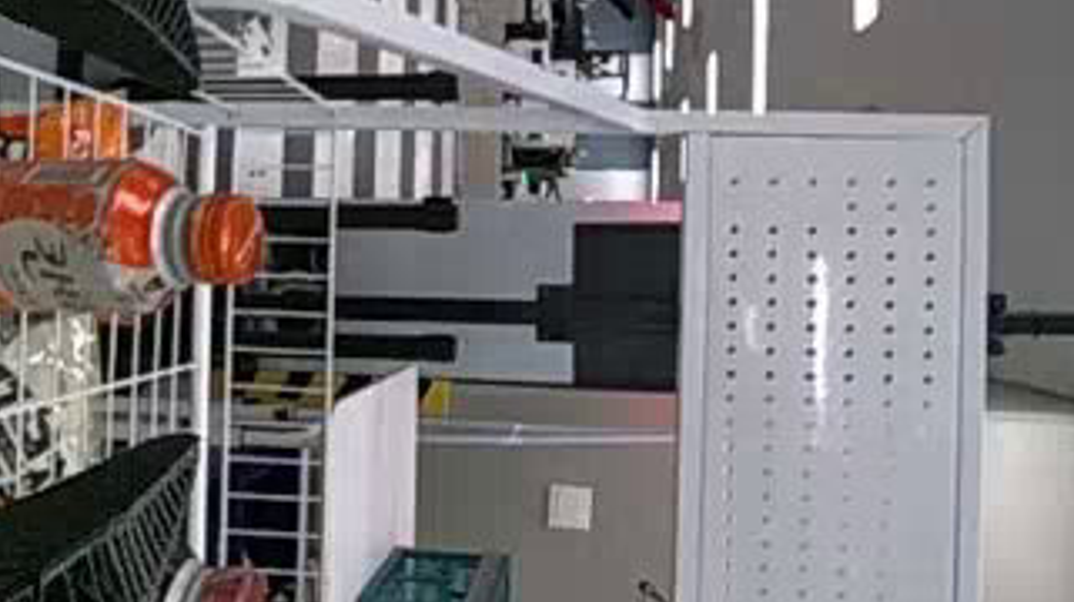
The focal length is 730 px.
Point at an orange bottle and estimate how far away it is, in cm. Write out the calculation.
Position in the image: (41, 235)
Opposite edges: (86, 162), (86, 309)
Apparent size = 309 - 162 = 147 px
Physical size ~ 6.0 cm
Distance = focal length * physical size / apparent size = 730 * 6.0 / 147 = 29.8 cm
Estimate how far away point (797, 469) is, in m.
0.48
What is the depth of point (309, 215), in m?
1.78
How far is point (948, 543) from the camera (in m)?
0.47
